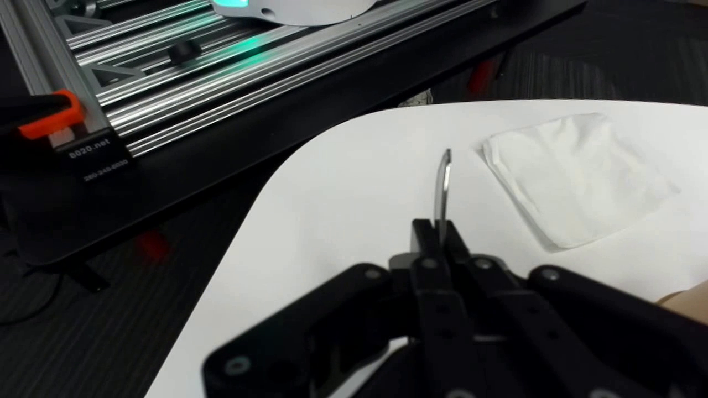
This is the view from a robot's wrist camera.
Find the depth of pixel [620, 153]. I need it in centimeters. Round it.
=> approximately 31 cm
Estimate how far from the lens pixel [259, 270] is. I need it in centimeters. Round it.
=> approximately 27 cm
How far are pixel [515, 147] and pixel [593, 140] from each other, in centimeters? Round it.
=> approximately 6 cm
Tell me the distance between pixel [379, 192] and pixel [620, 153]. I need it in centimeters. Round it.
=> approximately 18 cm
